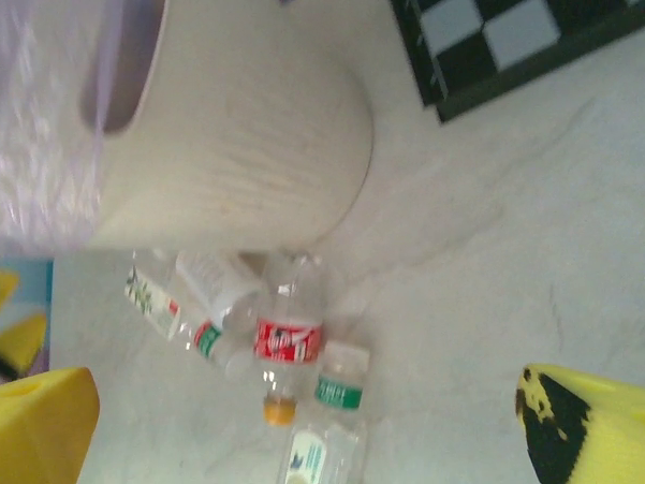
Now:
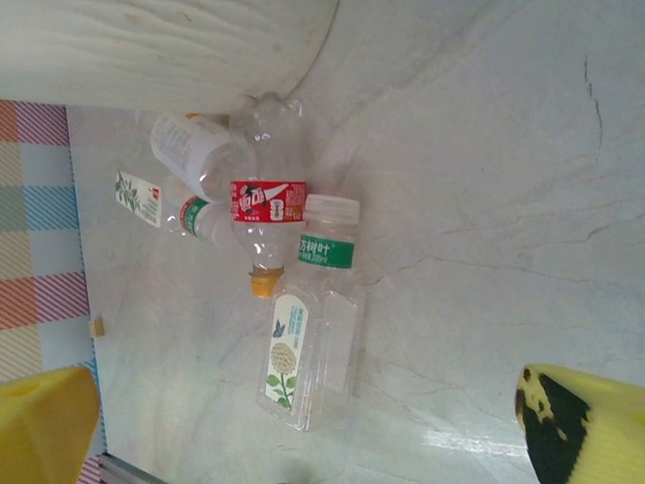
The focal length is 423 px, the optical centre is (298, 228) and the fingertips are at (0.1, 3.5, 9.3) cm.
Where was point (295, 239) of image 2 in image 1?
[311, 377]
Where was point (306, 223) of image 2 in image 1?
[324, 366]
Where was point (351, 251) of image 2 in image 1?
[360, 394]
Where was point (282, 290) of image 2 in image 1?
[303, 427]
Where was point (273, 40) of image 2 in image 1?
[312, 213]
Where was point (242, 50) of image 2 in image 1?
[288, 221]
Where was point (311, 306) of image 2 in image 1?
[329, 446]
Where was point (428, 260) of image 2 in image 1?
[425, 410]
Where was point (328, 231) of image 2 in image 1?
[344, 376]
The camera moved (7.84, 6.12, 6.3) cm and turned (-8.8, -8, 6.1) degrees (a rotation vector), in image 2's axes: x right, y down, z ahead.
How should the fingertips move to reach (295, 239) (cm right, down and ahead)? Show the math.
Same point in image 1: (311, 377)
Lens distortion: small
Without the rotation = (311, 377) rotated by (8.8, 8, -6.1) degrees = (381, 304)
Parallax in x = 381 - 295 = 86 px
Pixels from centre = 381 - 298 = 83 px
Depth = (focal length · move right - pixels from centre · move ahead) / parallax = (423 · 7.84 - 83 · 6.3) / 86 = (3316.32 - 522.9) / 86 = 2793.42 / 86 = 32.5 cm
Right of the camera = (x - centre x) · depth / focal length = (295 - 298) · 32.5 / 423 = -0.2 cm
Down from the camera = (y - centre y) · depth / focal length = (239 - 228) · 32.5 / 423 = 0.8 cm
From the fingertips = (right, down, depth) - fingertips = (-0.2, 0.8, 32.5) - (0.1, 3.5, 9.3) = (-0.3, -2.7, 23.2) cm
Between the fingers? no
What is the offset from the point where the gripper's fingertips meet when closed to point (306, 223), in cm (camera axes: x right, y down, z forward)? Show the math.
Same point in image 1: (324, 366)
Lens distortion: small
Without the rotation = (324, 366) rotated by (8.8, 8, -6.1) degrees = (393, 293)
Parallax in x = 393 - 306 = 87 px
Pixels from centre = 393 - 298 = 95 px
Depth = (focal length · move right - pixels from centre · move ahead) / parallax = (423 · 7.84 - 95 · 6.3) / 87 = (3316.32 - 598.5) / 87 = 2717.82 / 87 = 31.2 cm
Right of the camera = (x - centre x) · depth / focal length = (306 - 298) · 31.2 / 423 = 0.6 cm
Down from the camera = (y - centre y) · depth / focal length = (223 - 228) · 31.2 / 423 = -0.4 cm
From the fingertips = (right, down, depth) - fingertips = (0.6, -0.4, 31.2) - (0.1, 3.5, 9.3) = (0.5, -3.9, 21.9) cm
Between the fingers? no
